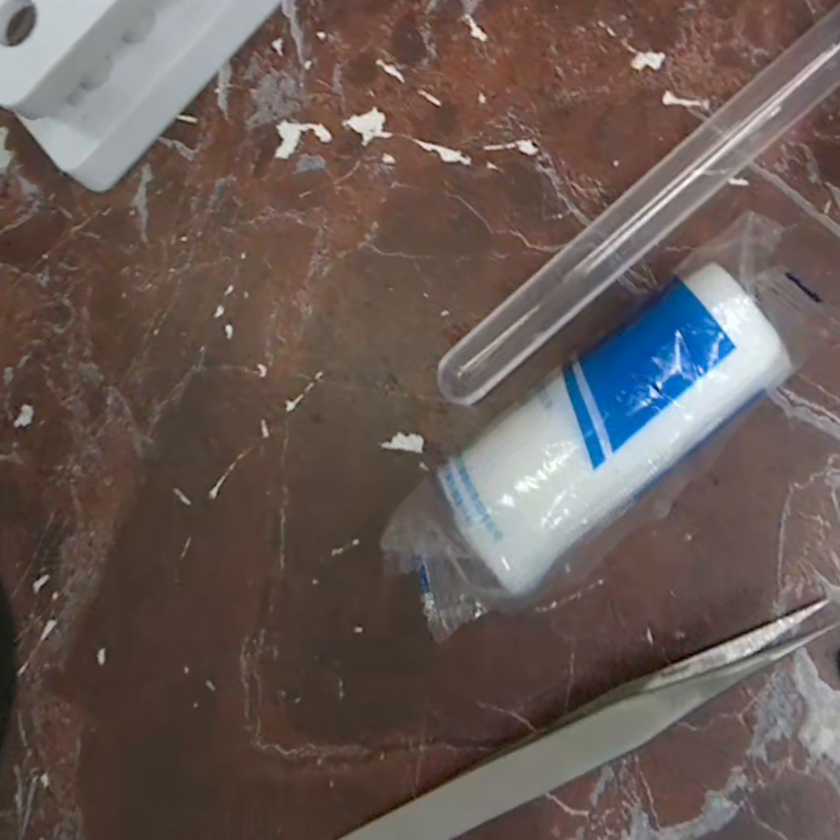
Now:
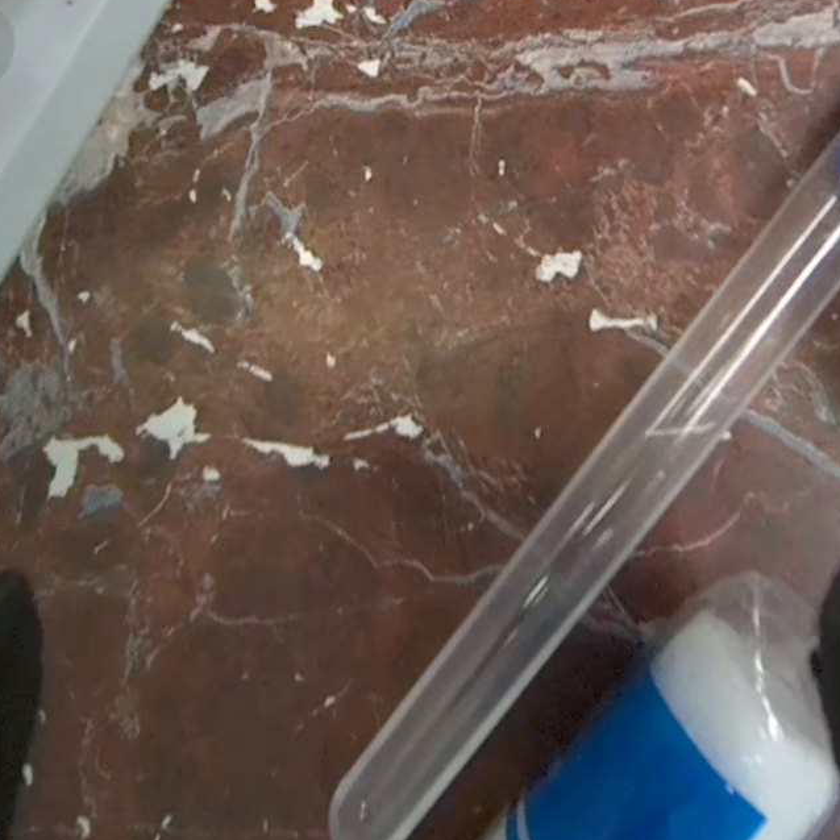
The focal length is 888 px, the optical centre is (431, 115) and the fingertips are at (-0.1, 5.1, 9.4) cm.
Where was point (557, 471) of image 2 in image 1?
[623, 187]
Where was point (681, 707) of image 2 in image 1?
[693, 287]
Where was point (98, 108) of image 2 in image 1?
out of view
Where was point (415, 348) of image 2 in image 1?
[541, 98]
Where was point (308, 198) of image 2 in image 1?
out of view
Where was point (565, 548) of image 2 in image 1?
[618, 234]
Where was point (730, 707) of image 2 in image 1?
[723, 288]
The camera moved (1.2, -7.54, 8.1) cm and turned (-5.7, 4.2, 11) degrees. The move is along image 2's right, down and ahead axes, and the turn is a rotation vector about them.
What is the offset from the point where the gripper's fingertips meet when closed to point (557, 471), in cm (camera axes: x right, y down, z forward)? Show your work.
Same point in image 1: (623, 187)
Lens distortion: small
Without the rotation = (623, 187) rotated by (5.7, -4.2, -11) degrees = (558, 67)
Shift in y = 67 - 471 = -404 px
Pixels from centre = 67 - 115 = -48 px
Depth = (focal length * move down - pixels from centre * move ahead) / shift = (888 * (-7.54) - (-48) * 8.1) / (-404) = (-6695.52 - (-388.8)) / (-404) = -6306.72 / (-404) = 15.6 cm
Right of the camera ~ 2.2 cm
Down from the camera ~ 5.9 cm
Offset = (right, down, depth) - fingertips = (2.2, 5.9, 15.6) - (-0.1, 5.1, 9.4) = (2.3, 0.8, 6.2) cm
Between the fingers? no
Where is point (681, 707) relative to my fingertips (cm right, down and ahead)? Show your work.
Same point in image 1: (693, 287)
Lens distortion: small
Without the rotation = (693, 287) rotated by (5.7, -4.2, -11) degrees = (640, 150)
Shift in y = 150 - 707 = -557 px
Pixels from centre = 150 - 115 = 35 px
Depth = (focal length * move down - pixels from centre * move ahead) / shift = (888 * (-7.54) - 35 * 8.1) / (-557) = (-6695.52 - 283.5) / (-557) = -6979.02 / (-557) = 12.5 cm
Right of the camera ~ 3.5 cm
Down from the camera ~ 7.8 cm
Offset = (right, down, depth) - fingertips = (3.5, 7.8, 12.5) - (-0.1, 5.1, 9.4) = (3.6, 2.7, 3.1) cm
Between the fingers? no
